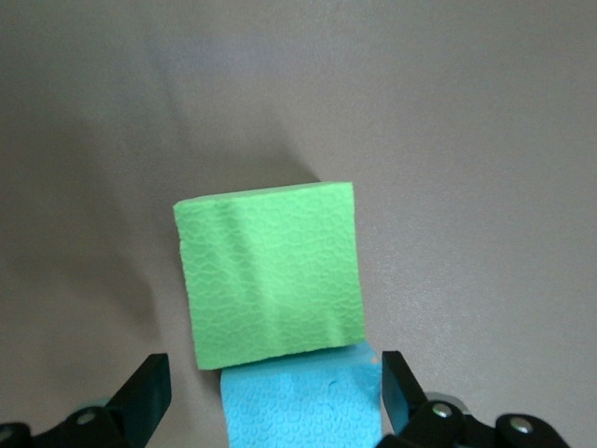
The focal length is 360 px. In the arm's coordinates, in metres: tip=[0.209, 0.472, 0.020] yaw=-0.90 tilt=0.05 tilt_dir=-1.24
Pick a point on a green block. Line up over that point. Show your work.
Green block: pixel (270, 266)
Where the gripper would land: (276, 356)
Error right in the image ≈ -0.001 m
Error up in the image ≈ 0.050 m
Image right, in the arm's axes = (cos(yaw), sin(yaw)) = (cos(-0.90), sin(-0.90)) = (0.622, -0.783)
Image up, in the arm's axes = (-sin(yaw), cos(yaw)) = (0.783, 0.622)
Move = error right × image right + error up × image up = -0.001 × (0.622, -0.783) + 0.050 × (0.783, 0.622) = (0.039, 0.032) m
New position = tip + move = (0.209, 0.472) + (0.039, 0.032) = (0.248, 0.504) m
Distance to move = √(0.039² + 0.032²) = 0.050 m
Already lined up (within 0.02 m)? 0.050 ≥ 0.02, so no
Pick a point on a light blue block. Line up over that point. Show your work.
Light blue block: pixel (315, 399)
Where the gripper would land: (276, 356)
Error right in the image ≈ 0.014 m
Error up in the image ≈ -0.001 m
Image right, in the arm's axes = (cos(yaw), sin(yaw)) = (cos(-0.90), sin(-0.90)) = (0.622, -0.783)
Image up, in the arm's axes = (-sin(yaw), cos(yaw)) = (0.783, 0.622)
Move = error right × image right + error up × image up = 0.014 × (0.622, -0.783) + (-0.001) × (0.783, 0.622) = (0.008, -0.012) m
New position = tip + move = (0.209, 0.472) + (0.008, -0.012) = (0.217, 0.460) m
Distance to move = √(0.008² + (-0.012)²) = 0.014 m
Already lined up (within 0.02 m)? 0.014 < 0.02, so yes
